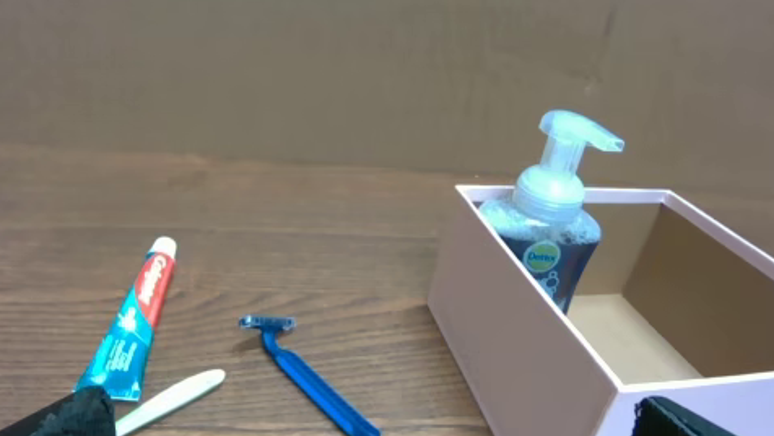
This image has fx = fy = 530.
Q: In a horizontally flipped copy of this image, which side of the toothpaste tube at (113,371) would the small blue spray bottle at (540,220) be on, left or right?
(1) left
(2) right
A: 1
Q: Are both of these false from the camera's view: 'the toothpaste tube at (113,371) is left of the gripper' and 'the gripper is right of the toothpaste tube at (113,371)'?
(1) no
(2) yes
A: 1
Q: In the camera's view, shifting the gripper which way, left or right, would narrow the sideways gap to the blue razor at (272,324)?
(1) right
(2) left
A: 2
Q: To centre the small blue spray bottle at (540,220) in the shot, which way should the camera pan, left or right?
(1) right
(2) left
A: 1
